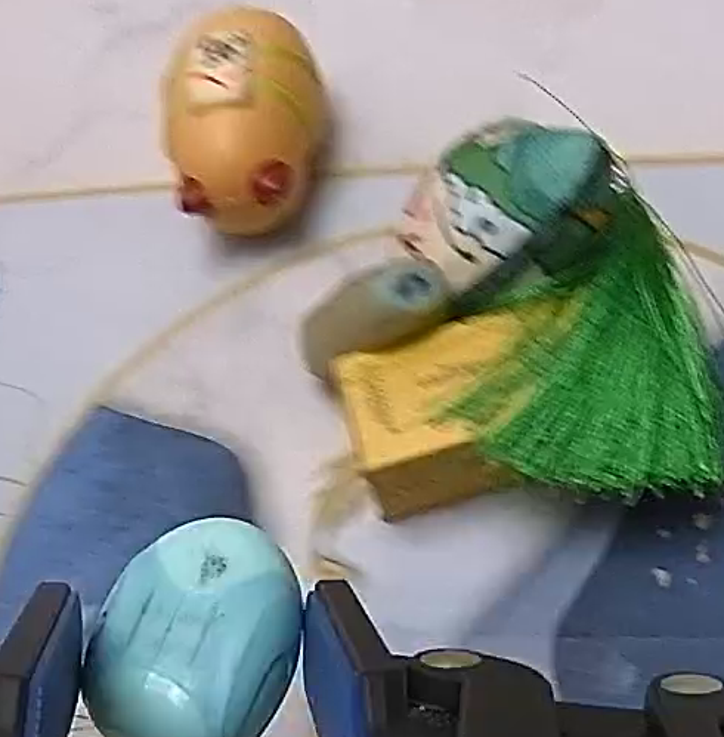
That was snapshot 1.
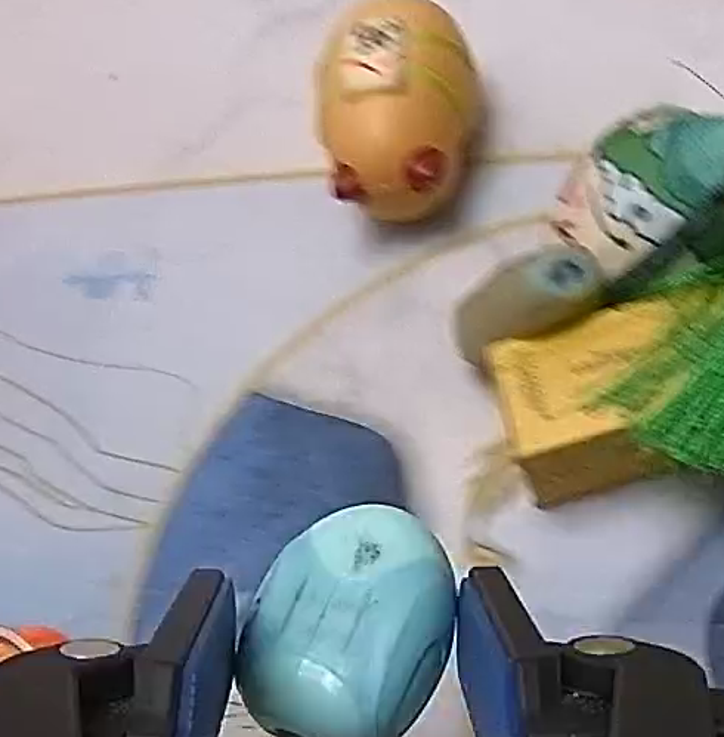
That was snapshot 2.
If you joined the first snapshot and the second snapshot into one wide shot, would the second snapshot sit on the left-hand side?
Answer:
Yes
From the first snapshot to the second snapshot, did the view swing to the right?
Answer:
No
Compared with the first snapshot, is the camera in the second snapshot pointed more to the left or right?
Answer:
Left
